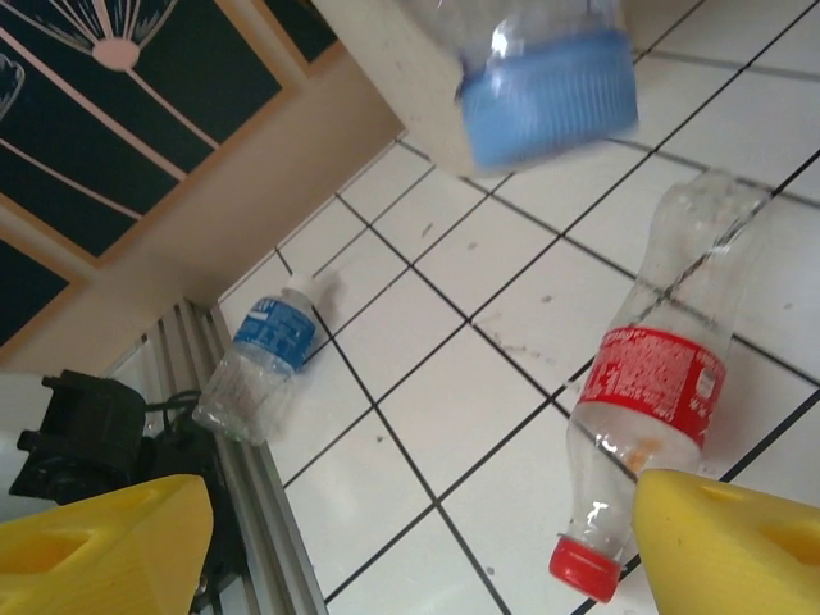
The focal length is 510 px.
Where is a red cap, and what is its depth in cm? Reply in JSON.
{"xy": [577, 564], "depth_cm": 22.6}
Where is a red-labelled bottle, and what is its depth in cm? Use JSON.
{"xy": [642, 415], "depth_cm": 23.4}
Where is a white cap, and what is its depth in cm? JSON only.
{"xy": [300, 282], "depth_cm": 51.2}
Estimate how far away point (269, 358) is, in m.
0.434
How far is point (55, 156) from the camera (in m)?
0.540
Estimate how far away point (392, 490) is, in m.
0.350
